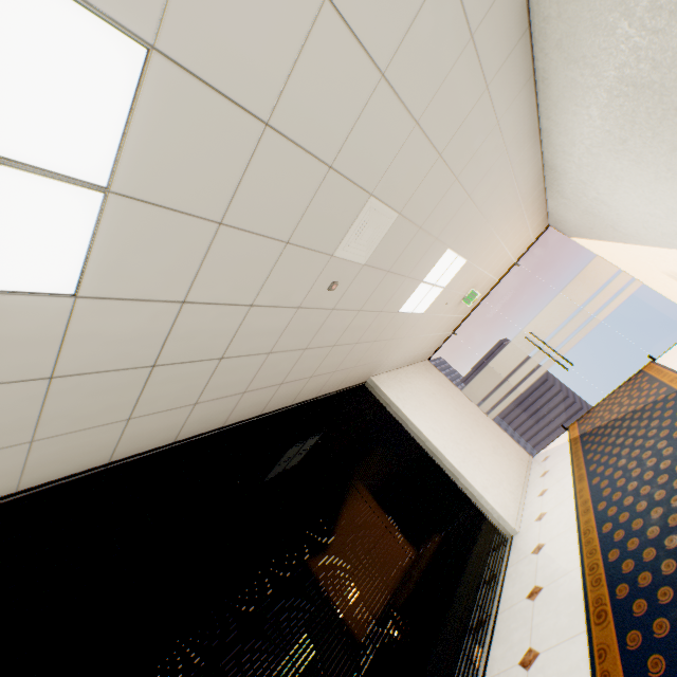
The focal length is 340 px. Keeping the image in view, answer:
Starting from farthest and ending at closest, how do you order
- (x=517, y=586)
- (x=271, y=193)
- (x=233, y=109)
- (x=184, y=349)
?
(x=517, y=586) → (x=184, y=349) → (x=271, y=193) → (x=233, y=109)

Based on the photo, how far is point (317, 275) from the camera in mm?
2590

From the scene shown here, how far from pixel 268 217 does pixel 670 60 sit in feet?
7.52

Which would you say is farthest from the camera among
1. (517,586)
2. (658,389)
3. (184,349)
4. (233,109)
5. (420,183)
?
(658,389)

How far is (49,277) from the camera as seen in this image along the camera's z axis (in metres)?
1.34

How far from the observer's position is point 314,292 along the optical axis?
8.95 ft

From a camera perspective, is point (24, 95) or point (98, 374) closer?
point (24, 95)

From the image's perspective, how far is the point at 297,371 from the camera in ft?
11.8

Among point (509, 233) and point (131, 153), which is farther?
point (509, 233)

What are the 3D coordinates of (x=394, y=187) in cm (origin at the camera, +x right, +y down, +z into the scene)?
(40, -110, 246)

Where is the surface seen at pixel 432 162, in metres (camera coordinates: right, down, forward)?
(0.71, -1.33, 2.56)

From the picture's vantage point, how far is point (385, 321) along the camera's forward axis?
4.33 m

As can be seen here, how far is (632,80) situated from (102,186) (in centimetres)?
299

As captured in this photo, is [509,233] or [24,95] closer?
[24,95]

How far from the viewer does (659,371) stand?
5.39m

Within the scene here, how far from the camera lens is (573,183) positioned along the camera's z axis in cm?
411

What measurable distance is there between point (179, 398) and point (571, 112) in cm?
389

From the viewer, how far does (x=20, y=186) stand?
3.59 ft

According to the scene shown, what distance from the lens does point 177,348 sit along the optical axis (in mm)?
2111

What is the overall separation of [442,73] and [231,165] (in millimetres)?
1429

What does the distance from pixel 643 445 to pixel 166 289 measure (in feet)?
16.7

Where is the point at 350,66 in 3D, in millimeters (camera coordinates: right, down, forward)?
(57, -1266, 1573)

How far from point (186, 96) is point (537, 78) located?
2854 mm
